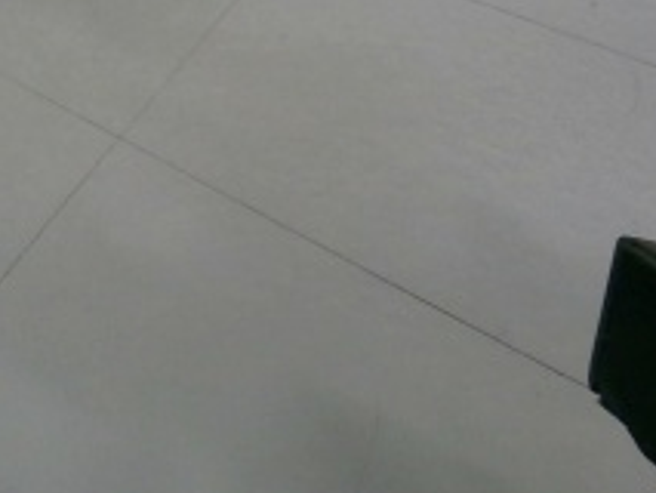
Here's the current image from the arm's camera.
the depth at the spot at pixel [463, 454], in mm?
Roughly 153 mm from the viewpoint.
the depth at the spot at pixel [358, 399], in mm?
Roughly 156 mm from the viewpoint.
the depth at the spot at pixel [515, 171], in mm?
Roughly 183 mm from the viewpoint.
the depth at the spot at pixel [291, 81], in mm?
Roughly 193 mm from the viewpoint.
the depth at the spot at pixel [592, 140], in mm?
Roughly 188 mm from the viewpoint.
the depth at the spot at pixel [577, 281], in mm?
Roughly 171 mm from the viewpoint.
Does the spot at pixel [380, 241] lie beyond 90 mm of the camera?
Yes
